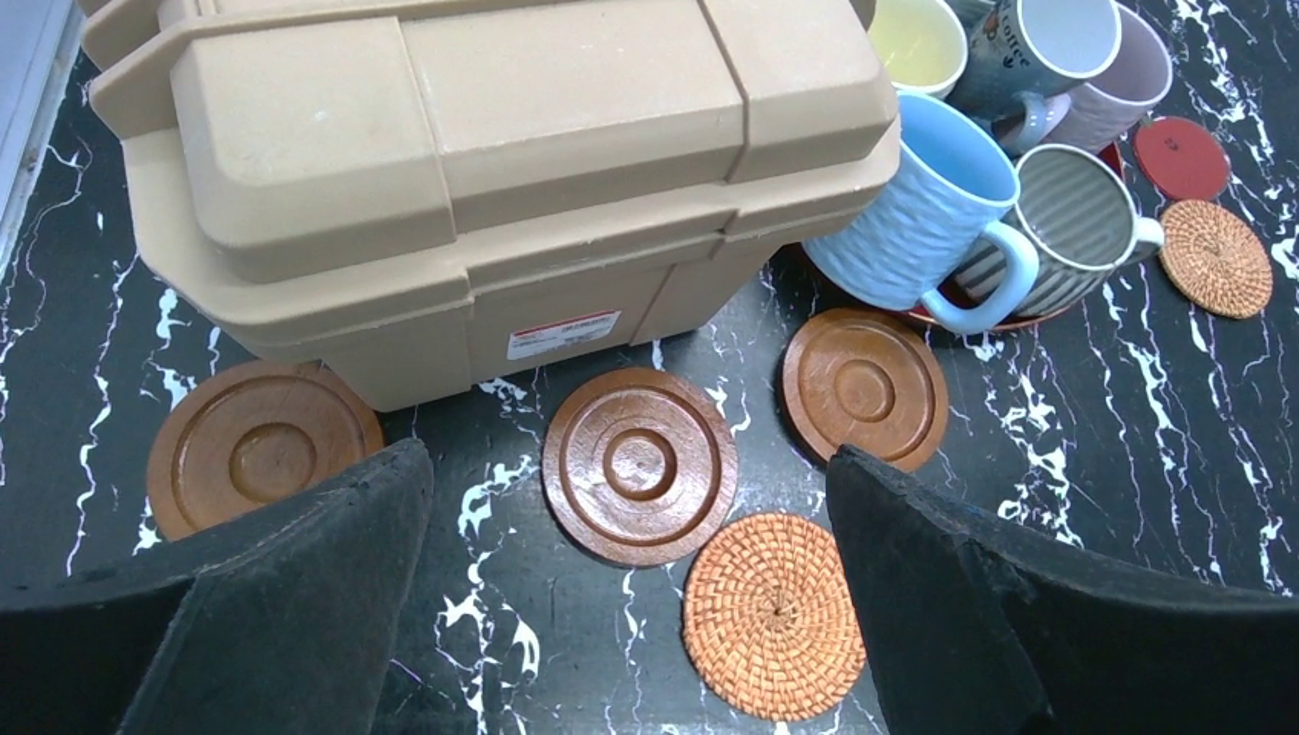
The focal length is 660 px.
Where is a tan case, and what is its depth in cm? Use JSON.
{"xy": [460, 184], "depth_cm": 17.4}
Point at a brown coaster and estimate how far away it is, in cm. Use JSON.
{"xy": [639, 464], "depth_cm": 36.9}
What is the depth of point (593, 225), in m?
0.20
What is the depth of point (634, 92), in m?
0.18
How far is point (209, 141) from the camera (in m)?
0.16
